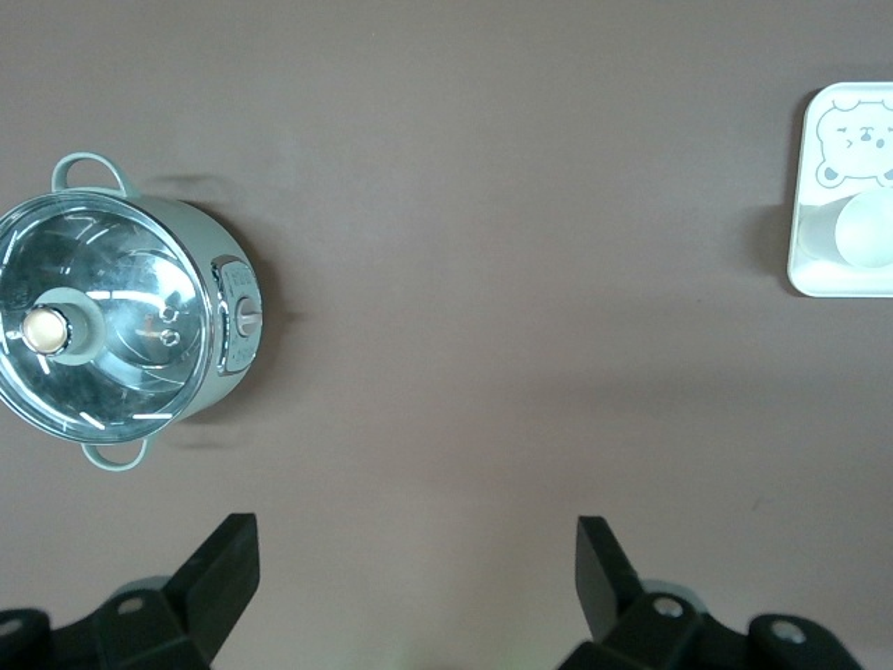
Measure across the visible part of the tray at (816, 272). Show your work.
Physical size ≈ 22.4 cm
Opposite edges: (839, 83), (839, 298)
Apparent size = 298 − 83 = 215 px
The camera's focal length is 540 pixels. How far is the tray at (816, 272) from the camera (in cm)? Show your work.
Depth = focal length × physical size / apparent size = 540 × 22.4 / 215 = 56.3 cm
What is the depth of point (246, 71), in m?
0.591
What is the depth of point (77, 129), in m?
0.611
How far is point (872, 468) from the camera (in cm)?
62.8
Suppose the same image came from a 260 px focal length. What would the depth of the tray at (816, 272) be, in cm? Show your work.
Depth = focal length × physical size / apparent size = 260 × 22.4 / 215 = 27.1 cm
